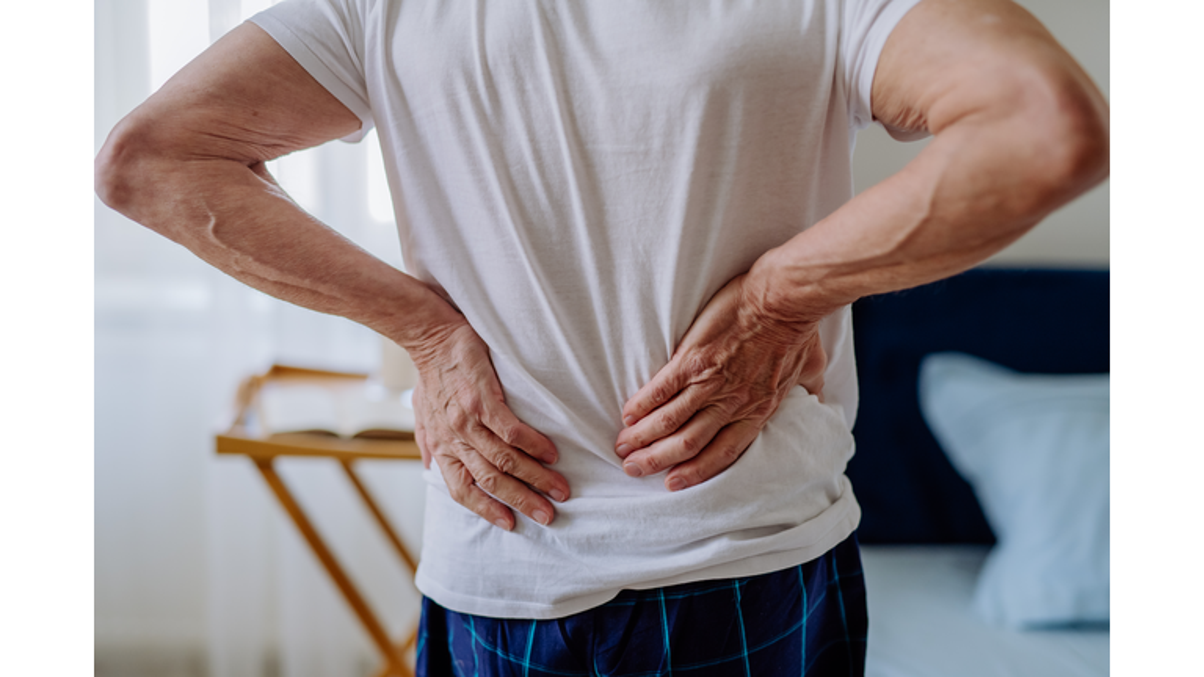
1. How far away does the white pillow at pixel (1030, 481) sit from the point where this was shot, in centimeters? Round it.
130
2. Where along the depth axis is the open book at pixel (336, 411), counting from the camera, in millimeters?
1331
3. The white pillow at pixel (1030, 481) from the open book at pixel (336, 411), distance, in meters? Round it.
1.09
